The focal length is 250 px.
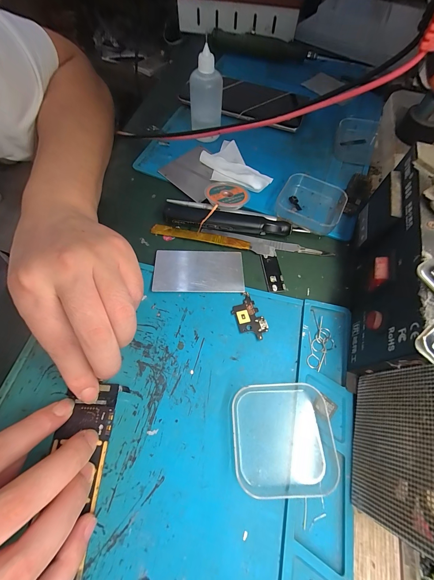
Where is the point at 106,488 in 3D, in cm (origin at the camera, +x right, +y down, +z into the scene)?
(-7.0, 12.5, 16.0)

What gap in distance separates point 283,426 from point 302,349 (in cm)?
5.8

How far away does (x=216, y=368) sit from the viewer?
0.20 meters

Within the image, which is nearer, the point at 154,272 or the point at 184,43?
the point at 154,272

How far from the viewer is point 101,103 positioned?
0.28 meters

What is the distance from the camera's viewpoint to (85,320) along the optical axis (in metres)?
0.15

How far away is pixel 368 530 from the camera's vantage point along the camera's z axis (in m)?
0.16

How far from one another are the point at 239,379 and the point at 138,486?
9.4cm

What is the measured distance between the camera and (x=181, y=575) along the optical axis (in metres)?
0.14

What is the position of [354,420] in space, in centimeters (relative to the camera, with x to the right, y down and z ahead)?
(9.7, 9.2, 17.8)

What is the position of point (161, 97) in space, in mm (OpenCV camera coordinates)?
(-177, -611, 801)

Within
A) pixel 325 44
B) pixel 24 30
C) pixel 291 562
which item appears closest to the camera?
pixel 291 562

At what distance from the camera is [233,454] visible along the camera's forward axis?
0.563 feet

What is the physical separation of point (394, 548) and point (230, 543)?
0.10 metres

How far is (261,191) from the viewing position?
272 millimetres

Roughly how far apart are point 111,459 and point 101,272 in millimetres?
123

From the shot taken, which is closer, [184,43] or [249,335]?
[249,335]

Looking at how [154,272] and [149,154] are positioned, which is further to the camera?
[149,154]

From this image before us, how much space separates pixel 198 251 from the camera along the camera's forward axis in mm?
241

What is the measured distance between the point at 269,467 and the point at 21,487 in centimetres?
13.7

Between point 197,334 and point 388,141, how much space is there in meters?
0.32

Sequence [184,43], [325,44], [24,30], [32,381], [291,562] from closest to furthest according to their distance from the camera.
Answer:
[291,562] → [32,381] → [24,30] → [325,44] → [184,43]

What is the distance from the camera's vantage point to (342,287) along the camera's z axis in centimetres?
23.1
